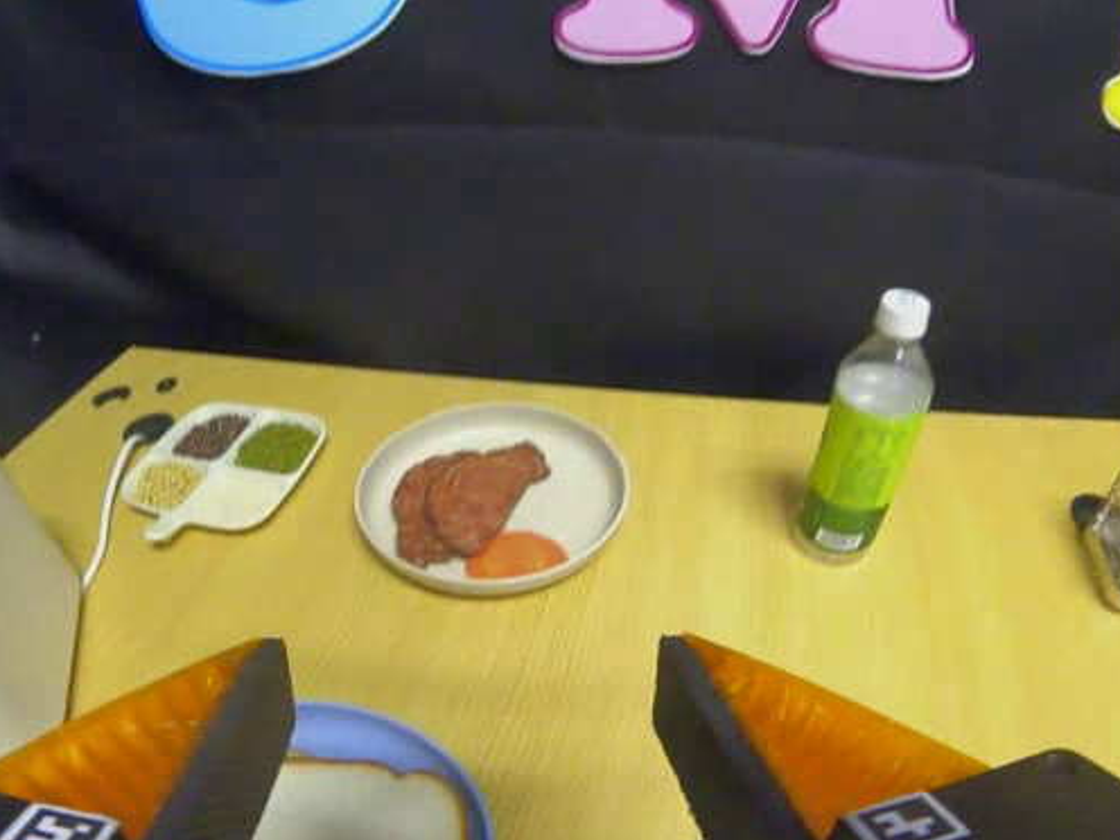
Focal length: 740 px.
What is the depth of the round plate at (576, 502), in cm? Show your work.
Actual size ≈ 20.3 cm
Edge pixels: (355, 499), (626, 499)
Apparent size = 626 - 355 = 271 px
Distance from the camera = focal length · actual size / apparent size = 740 · 20.3 / 271 = 55.4 cm
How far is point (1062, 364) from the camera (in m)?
0.606
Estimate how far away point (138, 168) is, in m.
0.714
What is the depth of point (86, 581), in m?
0.482
